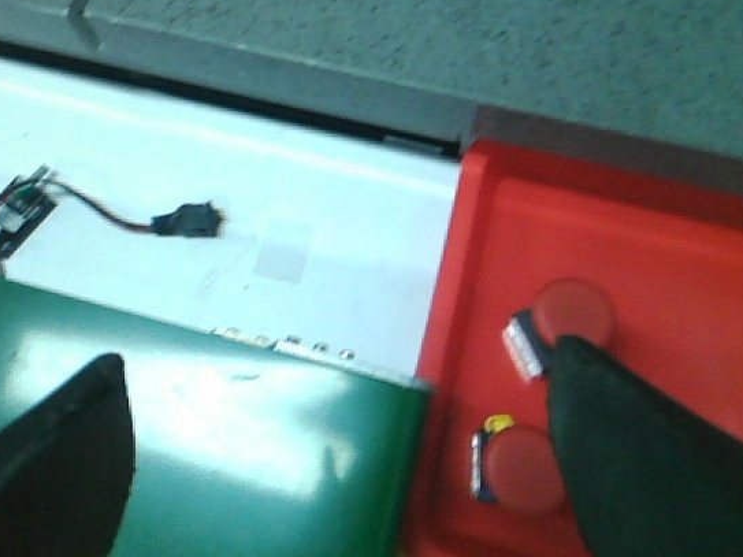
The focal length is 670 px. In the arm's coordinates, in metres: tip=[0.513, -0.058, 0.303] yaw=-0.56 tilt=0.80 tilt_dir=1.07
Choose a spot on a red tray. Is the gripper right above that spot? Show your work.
Red tray: pixel (679, 241)
Going straight down, the gripper lands at: (378, 480)
Gap right in the picture: about 0.184 m
Gap up in the picture: about 0.133 m
Picture right, in the arm's axes = (cos(yaw), sin(yaw)) = (cos(-0.56), sin(-0.56)) = (0.847, -0.531)
Picture up, in the arm's axes = (-sin(yaw), cos(yaw)) = (0.531, 0.847)
Move = gap right * picture right + gap up * picture up = 0.184 * (0.847, -0.531) + 0.133 * (0.531, 0.847) = (0.226, 0.015) m
New position = tip + move = (0.513, -0.058) + (0.226, 0.015) = (0.739, -0.043) m
Distance to move = sqrt(0.226^2 + 0.015^2) = 0.226 m
Lined up (within 0.02 m)? 0.226 >= 0.02, so no
